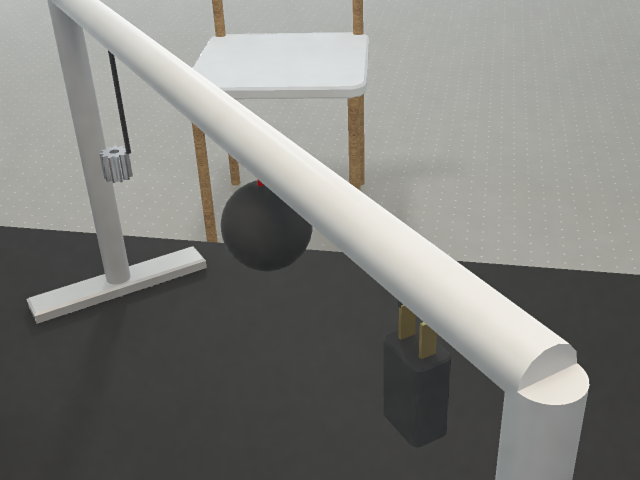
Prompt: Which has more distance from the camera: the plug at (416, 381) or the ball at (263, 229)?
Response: ball

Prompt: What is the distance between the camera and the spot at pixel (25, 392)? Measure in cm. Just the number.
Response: 63.1

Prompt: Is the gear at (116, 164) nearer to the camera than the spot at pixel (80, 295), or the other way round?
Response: gear at (116, 164)

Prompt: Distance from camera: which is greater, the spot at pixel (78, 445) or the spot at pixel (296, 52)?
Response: spot at pixel (296, 52)

